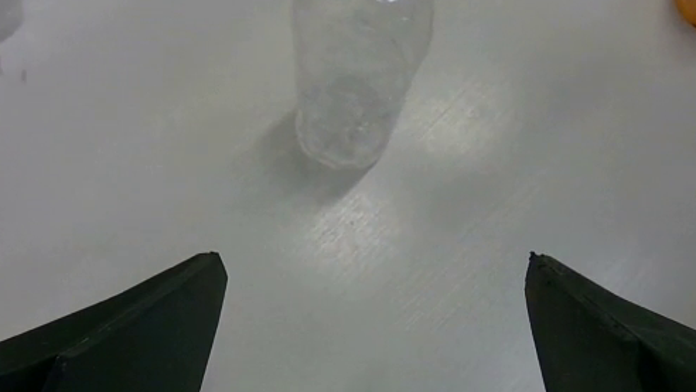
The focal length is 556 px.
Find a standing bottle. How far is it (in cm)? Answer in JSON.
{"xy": [361, 44], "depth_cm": 22.5}
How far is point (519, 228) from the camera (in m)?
0.384
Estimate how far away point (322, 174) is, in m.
0.368
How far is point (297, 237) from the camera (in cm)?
35.5
